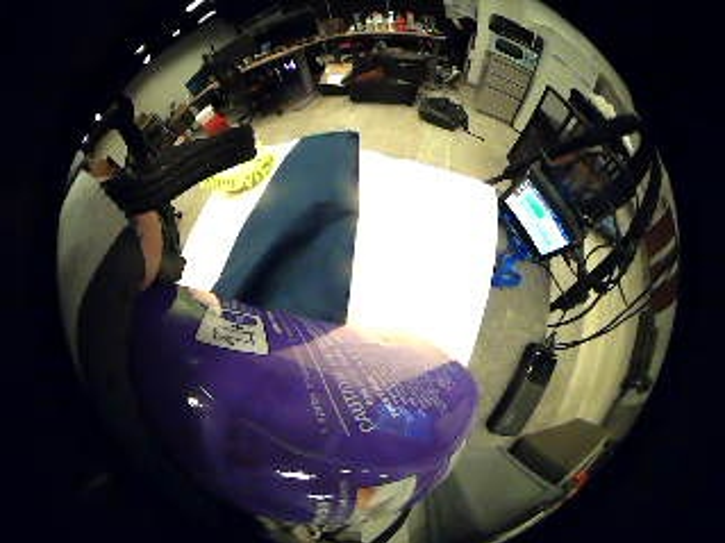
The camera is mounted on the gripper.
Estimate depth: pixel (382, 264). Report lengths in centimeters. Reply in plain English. About 23 cm from the camera.
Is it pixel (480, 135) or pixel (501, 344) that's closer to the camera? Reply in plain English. Pixel (501, 344), I think.
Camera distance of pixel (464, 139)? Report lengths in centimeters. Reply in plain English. Depth: 90 cm.
